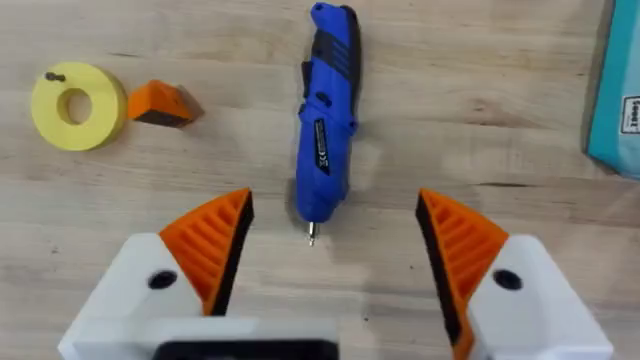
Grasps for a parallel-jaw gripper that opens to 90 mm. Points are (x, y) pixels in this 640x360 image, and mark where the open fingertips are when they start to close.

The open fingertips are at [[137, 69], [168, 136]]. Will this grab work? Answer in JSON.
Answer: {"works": true}

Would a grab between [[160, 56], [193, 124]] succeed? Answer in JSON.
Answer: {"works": false, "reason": "slips"}

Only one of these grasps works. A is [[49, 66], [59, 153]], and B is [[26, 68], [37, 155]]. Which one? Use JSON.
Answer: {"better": "A", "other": "slips"}

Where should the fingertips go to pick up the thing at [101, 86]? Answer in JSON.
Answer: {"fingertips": [[81, 105], [89, 54]]}

